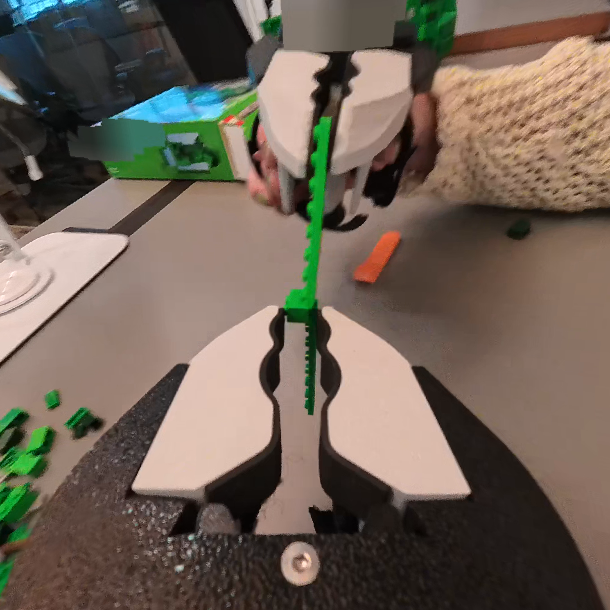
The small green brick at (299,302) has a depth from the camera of 5.6 inches.
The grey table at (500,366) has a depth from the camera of 7.9 inches.
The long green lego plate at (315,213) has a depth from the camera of 5.0 inches.
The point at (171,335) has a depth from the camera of 10.5 inches.
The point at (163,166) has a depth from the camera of 20.0 inches.
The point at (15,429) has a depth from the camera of 8.3 inches.
